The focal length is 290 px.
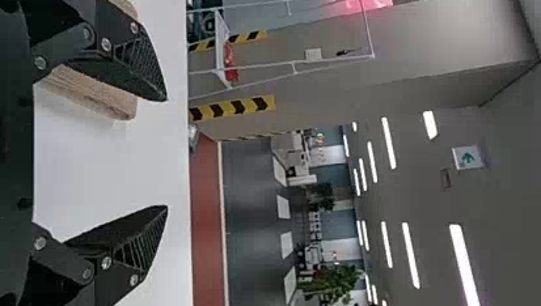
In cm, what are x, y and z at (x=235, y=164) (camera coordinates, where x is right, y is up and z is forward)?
(-49.9, -15.6, 401.9)

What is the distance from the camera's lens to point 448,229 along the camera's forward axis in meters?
3.87

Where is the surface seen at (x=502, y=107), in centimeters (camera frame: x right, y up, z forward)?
(199.8, 39.0, 242.1)

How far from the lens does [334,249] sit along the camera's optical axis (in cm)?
1323.3

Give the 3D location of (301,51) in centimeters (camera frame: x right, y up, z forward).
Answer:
(25.9, 84.0, 234.3)

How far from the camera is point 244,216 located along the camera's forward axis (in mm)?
4119

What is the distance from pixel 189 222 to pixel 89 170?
28.2cm

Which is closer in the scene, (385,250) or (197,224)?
(197,224)

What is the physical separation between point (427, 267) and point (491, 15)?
14.169 ft

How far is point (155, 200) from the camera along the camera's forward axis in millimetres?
510

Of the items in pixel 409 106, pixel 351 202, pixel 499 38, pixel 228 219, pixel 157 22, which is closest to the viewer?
pixel 157 22

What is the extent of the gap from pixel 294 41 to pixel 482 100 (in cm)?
181.8

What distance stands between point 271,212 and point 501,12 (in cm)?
481.9

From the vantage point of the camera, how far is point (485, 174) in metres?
2.81

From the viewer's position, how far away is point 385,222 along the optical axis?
26.129 feet

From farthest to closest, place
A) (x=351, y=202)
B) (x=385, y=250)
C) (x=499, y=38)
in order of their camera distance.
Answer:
(x=351, y=202) > (x=385, y=250) > (x=499, y=38)

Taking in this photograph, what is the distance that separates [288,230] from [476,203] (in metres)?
5.31

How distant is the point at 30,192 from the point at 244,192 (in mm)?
4220

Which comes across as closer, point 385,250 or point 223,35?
point 223,35

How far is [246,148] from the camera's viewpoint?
4.70 metres

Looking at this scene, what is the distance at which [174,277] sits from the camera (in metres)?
0.54

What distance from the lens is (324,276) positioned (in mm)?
8556

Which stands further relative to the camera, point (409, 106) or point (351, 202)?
point (351, 202)
